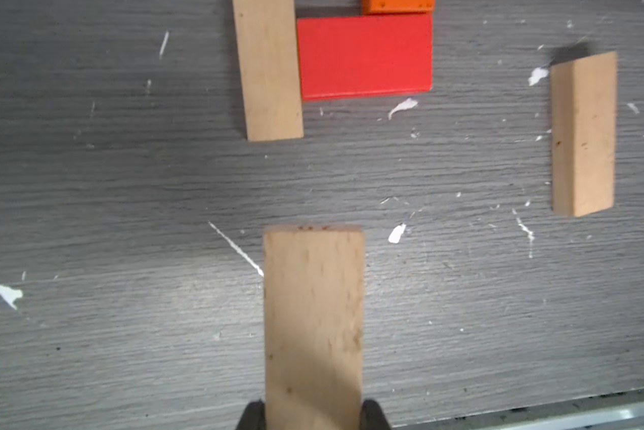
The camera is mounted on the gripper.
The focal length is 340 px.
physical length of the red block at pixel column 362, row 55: 6.0 centimeters
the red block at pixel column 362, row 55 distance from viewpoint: 14.7 centimeters
